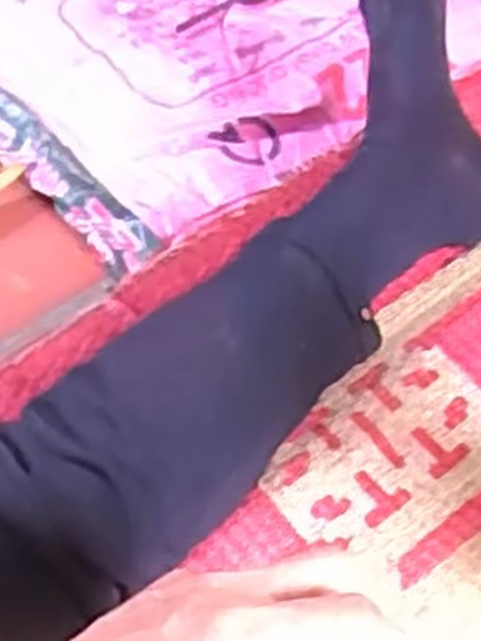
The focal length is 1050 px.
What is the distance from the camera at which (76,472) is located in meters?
0.49

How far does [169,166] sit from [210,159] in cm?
2.9

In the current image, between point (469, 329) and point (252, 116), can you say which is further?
point (252, 116)

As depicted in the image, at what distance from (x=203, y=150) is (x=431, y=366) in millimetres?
235

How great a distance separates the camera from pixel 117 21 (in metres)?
0.84

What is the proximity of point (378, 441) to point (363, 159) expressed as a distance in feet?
0.56

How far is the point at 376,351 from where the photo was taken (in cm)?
62.6

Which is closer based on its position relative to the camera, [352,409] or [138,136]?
[352,409]

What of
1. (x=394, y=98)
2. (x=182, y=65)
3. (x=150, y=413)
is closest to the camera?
(x=150, y=413)

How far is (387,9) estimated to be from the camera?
0.67 meters

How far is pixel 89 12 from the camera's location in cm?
85.6

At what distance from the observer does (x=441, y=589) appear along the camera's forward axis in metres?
0.54

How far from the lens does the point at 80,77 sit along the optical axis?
80.4 centimetres

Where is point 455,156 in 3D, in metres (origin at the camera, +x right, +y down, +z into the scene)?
(0.131, -0.098, 0.655)

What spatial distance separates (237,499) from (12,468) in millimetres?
124

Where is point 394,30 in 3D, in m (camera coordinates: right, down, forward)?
(0.095, -0.173, 0.670)

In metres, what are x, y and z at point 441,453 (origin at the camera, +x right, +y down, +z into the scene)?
(0.115, 0.075, 0.589)

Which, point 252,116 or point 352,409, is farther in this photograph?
point 252,116

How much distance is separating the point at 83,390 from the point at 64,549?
0.332 ft

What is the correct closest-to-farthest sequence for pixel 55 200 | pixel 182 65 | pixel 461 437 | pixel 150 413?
pixel 150 413, pixel 461 437, pixel 55 200, pixel 182 65

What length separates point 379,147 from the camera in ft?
2.12

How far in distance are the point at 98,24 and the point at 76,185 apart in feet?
0.58

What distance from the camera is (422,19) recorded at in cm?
66.1
